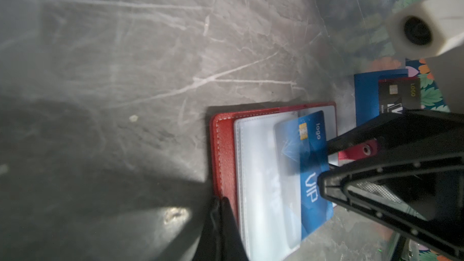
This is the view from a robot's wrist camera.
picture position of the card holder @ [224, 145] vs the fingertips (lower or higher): higher
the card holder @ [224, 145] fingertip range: 3 cm
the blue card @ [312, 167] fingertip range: 8 cm
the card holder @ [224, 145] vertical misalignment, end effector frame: 3 cm up
